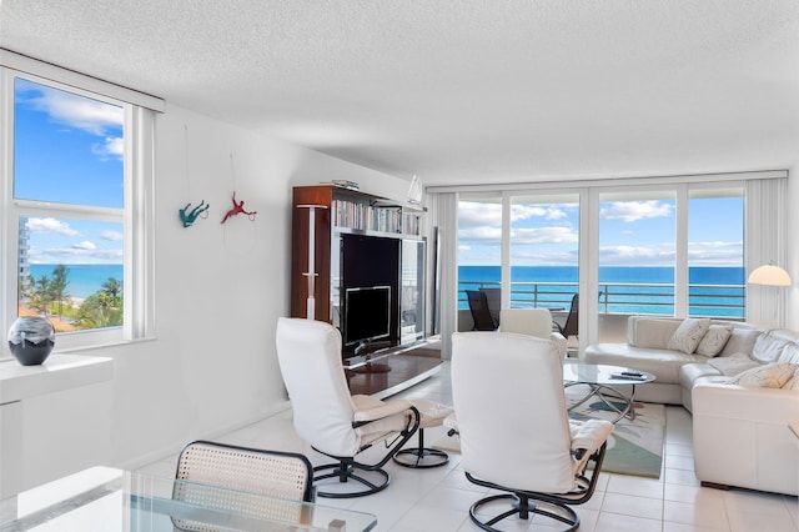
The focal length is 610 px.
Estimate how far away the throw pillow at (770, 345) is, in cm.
543.4
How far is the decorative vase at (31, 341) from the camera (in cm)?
281.1
